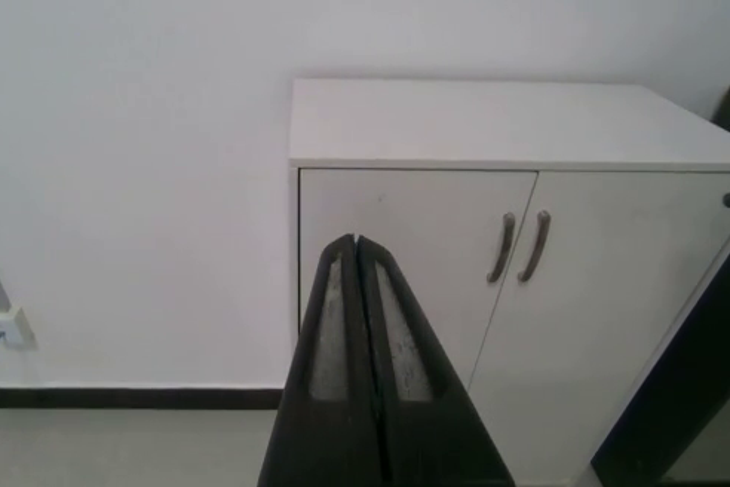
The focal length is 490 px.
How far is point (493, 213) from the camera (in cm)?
47.7
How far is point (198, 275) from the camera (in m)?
0.834
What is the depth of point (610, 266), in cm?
52.5
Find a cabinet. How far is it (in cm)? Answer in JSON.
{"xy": [512, 126], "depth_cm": 50.1}
